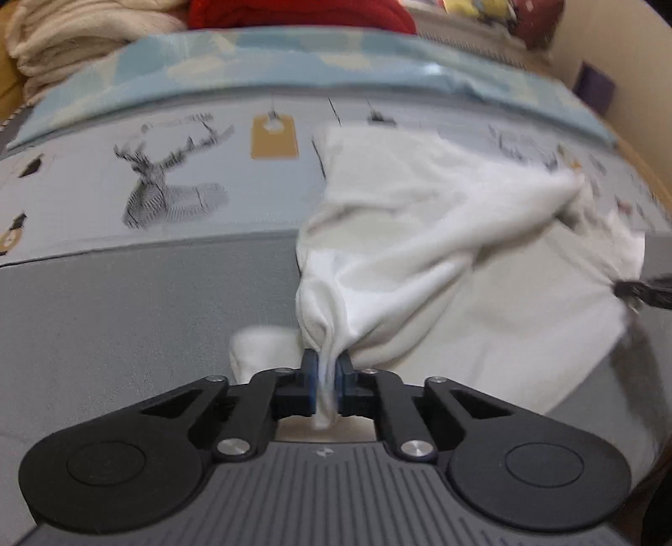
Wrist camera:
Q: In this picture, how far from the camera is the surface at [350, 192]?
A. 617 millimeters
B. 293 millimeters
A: B
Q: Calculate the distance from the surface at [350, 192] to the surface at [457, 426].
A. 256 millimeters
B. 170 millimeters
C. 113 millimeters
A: A
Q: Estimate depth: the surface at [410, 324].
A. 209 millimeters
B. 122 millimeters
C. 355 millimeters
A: A
